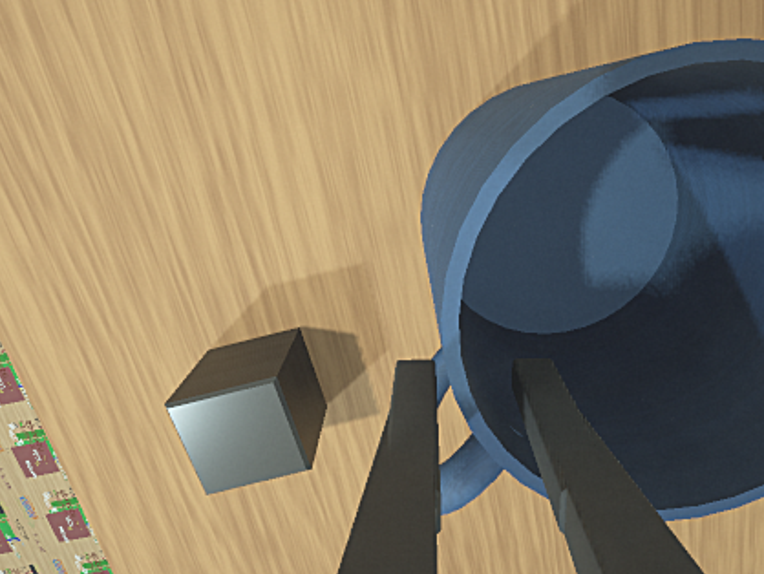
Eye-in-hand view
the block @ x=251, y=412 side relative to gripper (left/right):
left
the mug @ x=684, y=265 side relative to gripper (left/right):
right
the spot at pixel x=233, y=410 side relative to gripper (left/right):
left
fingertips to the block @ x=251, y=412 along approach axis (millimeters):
22
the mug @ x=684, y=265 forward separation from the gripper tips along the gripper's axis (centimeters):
5
